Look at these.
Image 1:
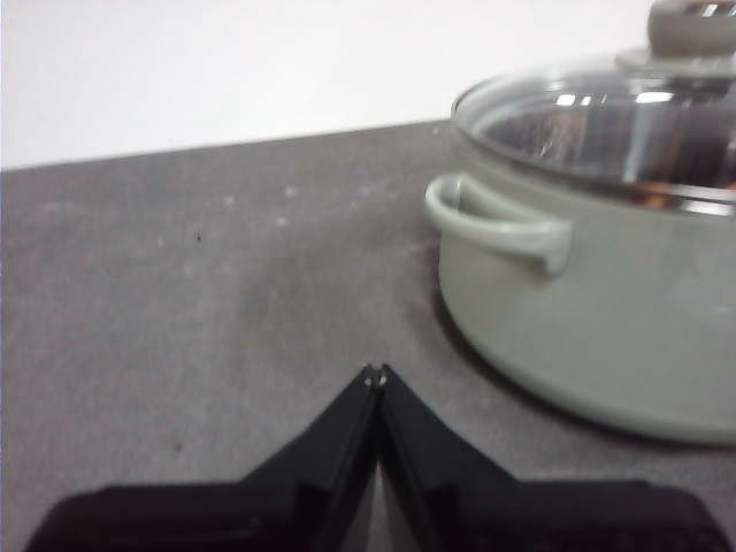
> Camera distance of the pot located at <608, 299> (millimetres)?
219 millimeters
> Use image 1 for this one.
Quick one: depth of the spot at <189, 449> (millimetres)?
274 millimeters
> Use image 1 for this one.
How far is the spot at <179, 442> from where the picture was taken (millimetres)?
278 millimeters
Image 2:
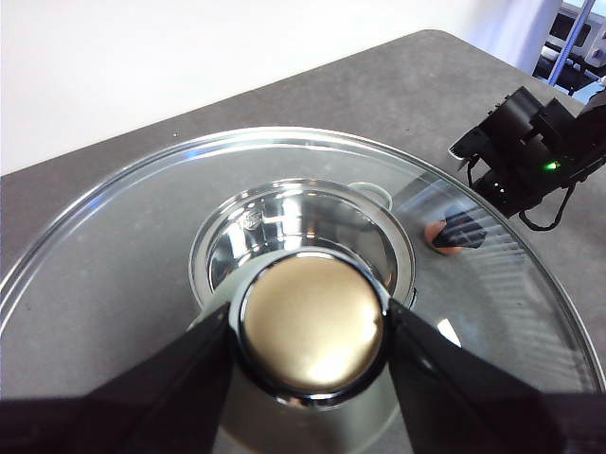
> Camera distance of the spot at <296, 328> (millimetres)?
107 millimeters
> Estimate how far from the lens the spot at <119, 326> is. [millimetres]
546 millimeters
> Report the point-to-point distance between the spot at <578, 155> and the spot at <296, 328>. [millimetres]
446 millimeters
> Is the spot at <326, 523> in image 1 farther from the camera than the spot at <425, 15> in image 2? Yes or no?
no
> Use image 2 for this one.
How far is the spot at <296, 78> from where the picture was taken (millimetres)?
943 millimeters
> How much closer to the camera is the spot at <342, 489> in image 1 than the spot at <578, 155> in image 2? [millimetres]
361 millimeters
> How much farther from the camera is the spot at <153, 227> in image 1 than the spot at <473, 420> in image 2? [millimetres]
423 millimeters
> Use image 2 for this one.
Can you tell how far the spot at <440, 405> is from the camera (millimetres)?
87 millimeters
